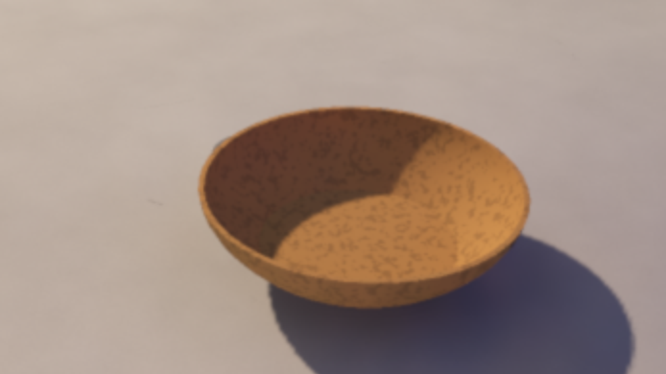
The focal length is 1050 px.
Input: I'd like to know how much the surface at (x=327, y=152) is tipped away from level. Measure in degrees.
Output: 48
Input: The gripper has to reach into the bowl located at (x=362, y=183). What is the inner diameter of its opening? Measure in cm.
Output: 7.7
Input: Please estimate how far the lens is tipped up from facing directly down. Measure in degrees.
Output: 58
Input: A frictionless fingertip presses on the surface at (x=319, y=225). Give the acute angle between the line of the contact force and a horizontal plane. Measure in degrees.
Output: 90
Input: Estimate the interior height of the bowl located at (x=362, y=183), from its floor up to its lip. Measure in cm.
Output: 1.8
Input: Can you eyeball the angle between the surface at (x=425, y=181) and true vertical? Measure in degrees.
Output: 48
